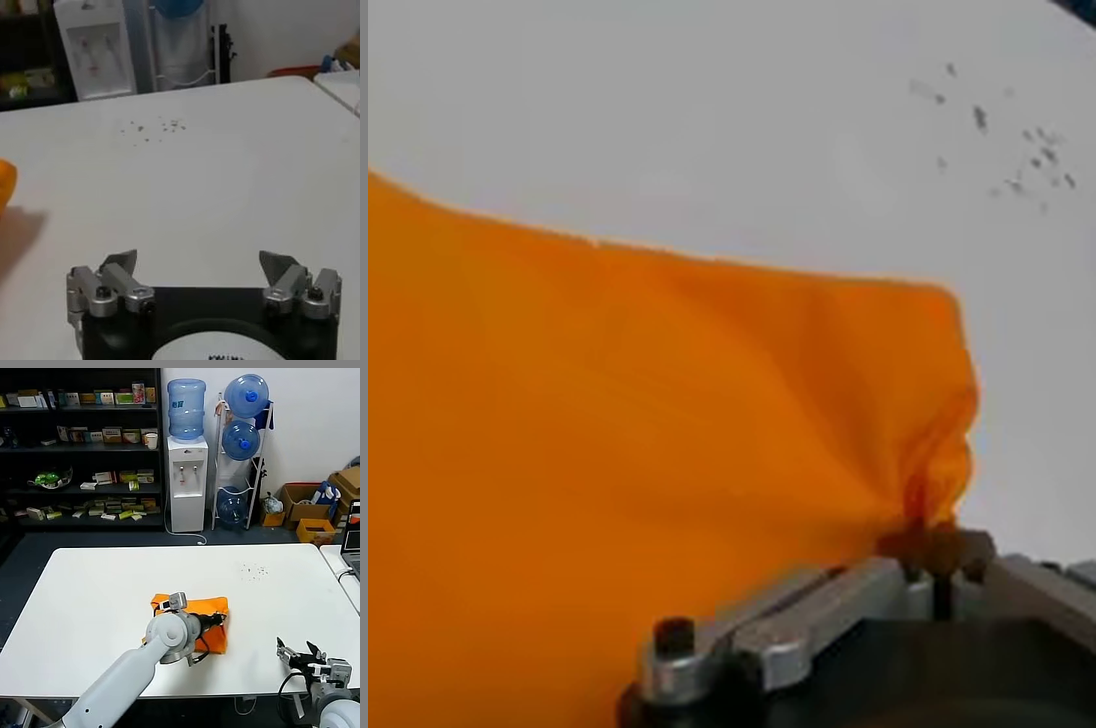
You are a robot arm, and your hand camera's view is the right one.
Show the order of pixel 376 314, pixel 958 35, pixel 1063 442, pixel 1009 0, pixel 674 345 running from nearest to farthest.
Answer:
pixel 376 314
pixel 674 345
pixel 1063 442
pixel 958 35
pixel 1009 0

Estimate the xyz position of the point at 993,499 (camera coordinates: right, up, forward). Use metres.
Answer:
(0.099, -0.052, 0.315)

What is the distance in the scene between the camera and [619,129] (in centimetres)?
29.8

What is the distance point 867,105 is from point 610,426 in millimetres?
214

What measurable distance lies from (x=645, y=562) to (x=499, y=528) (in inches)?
2.03

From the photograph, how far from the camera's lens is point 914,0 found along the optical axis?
1.459 feet

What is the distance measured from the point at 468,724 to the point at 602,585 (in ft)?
0.184

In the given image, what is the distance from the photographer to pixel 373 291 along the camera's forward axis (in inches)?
8.95

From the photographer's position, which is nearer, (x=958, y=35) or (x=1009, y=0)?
(x=958, y=35)

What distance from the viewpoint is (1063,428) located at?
35.7cm

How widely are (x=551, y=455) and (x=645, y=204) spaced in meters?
0.097

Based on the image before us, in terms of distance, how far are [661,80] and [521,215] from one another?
0.289 feet

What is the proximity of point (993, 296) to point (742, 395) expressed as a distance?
166 millimetres

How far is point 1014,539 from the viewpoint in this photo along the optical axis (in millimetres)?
312

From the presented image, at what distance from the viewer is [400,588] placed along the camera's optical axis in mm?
204

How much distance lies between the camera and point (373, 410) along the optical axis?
216 mm

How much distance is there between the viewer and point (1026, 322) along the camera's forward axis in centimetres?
37.6

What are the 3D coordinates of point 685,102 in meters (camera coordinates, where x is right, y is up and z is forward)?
(-0.016, 0.096, 0.319)

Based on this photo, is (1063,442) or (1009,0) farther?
(1009,0)

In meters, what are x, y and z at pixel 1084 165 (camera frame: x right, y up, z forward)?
(0.206, 0.117, 0.474)

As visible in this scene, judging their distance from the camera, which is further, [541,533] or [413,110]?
[413,110]

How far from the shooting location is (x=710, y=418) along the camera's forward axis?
252 mm

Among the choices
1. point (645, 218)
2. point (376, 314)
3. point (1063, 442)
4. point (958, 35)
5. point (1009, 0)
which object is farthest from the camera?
point (1009, 0)
